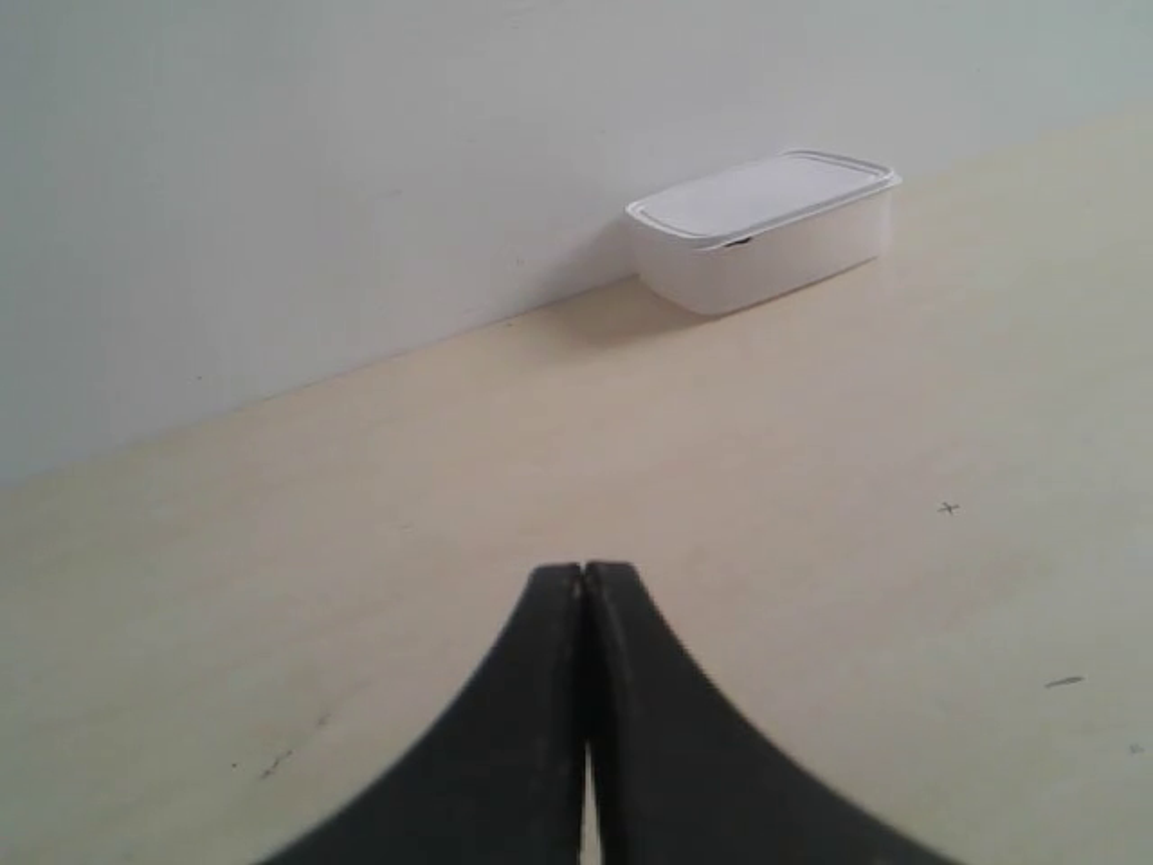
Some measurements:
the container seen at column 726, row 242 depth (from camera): 0.612 m
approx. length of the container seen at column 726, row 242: 0.194 m
